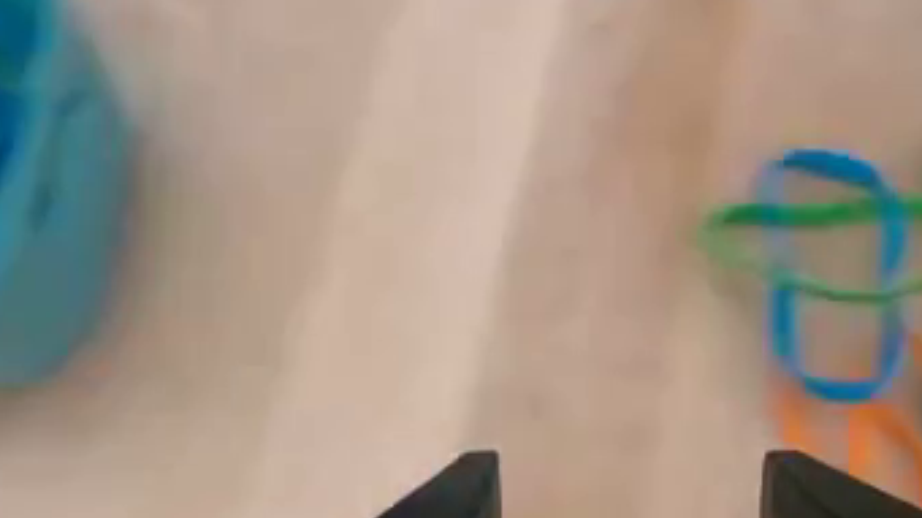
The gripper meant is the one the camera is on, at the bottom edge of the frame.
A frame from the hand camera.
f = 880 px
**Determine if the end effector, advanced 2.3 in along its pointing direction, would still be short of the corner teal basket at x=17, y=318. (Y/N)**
Y

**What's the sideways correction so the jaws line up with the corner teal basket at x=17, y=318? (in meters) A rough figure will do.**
0.12 m left

